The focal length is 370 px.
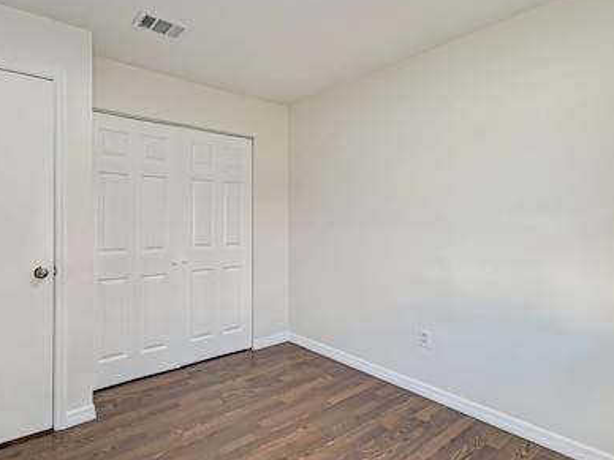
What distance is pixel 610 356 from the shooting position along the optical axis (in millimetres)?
2078

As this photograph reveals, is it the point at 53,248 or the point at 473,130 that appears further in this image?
the point at 473,130

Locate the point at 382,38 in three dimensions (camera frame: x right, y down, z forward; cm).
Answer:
(44, -121, 239)

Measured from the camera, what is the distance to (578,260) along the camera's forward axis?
2.15 meters

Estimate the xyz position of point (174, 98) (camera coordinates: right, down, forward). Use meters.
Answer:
(-1.06, -1.04, 2.72)

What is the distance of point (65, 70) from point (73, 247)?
1.04 m

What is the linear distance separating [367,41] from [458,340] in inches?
78.5

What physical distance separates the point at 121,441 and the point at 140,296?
1.01m

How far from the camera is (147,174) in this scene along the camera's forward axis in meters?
2.63

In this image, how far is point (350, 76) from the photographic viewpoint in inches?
118

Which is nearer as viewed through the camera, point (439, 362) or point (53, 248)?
point (53, 248)

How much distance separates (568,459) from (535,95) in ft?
6.23

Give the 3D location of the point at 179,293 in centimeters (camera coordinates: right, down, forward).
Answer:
(-107, 51, 288)

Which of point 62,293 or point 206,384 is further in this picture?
point 206,384

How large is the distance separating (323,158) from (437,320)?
1.57 meters

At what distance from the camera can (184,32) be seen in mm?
2089

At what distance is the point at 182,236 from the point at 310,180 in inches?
50.3

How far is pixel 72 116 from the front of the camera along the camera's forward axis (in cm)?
193

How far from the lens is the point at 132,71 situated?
8.07 ft

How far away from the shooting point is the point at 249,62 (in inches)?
101

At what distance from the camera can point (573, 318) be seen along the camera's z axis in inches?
85.3
